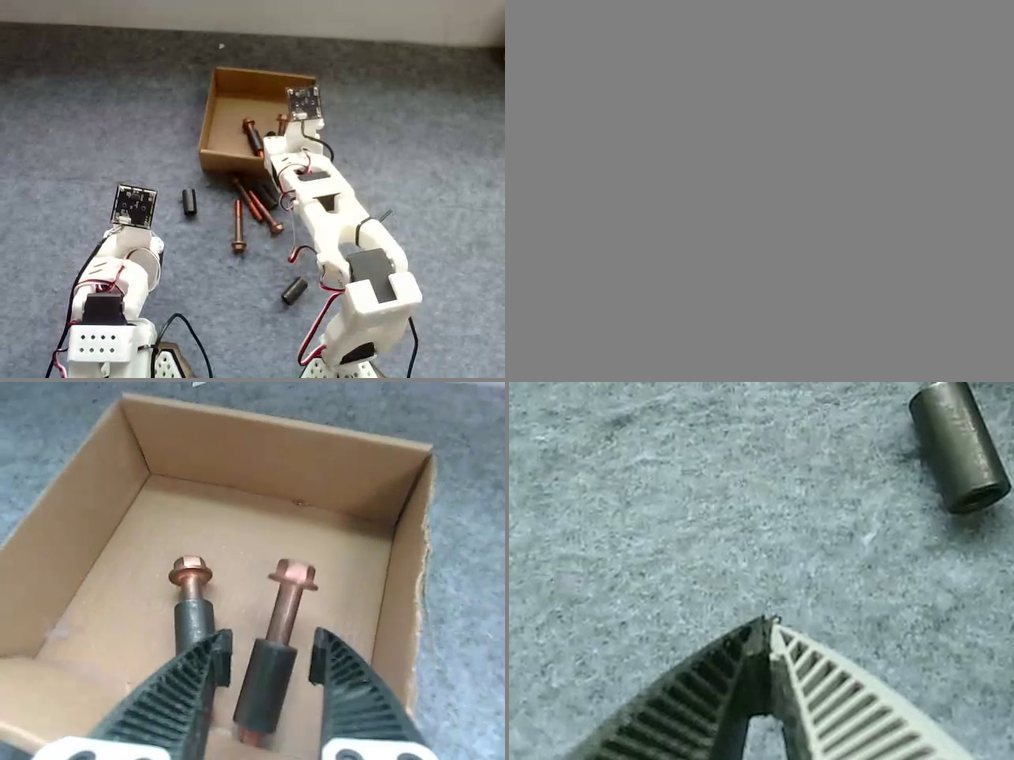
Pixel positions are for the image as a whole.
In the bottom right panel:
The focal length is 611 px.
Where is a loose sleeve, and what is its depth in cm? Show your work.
Position in the image: (960, 443)
Edges: (929, 384), (983, 508)
Span in the image = √((983 − 929)² + (508 − 384)²) = 135 px
Actual span ≈ 3.7 cm
Depth = focal length × actual span ÷ span in the image = 611 × 3.7 ÷ 135 = 16.7 cm
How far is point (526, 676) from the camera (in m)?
0.17
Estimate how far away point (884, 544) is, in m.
0.17
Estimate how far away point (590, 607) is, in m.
0.18
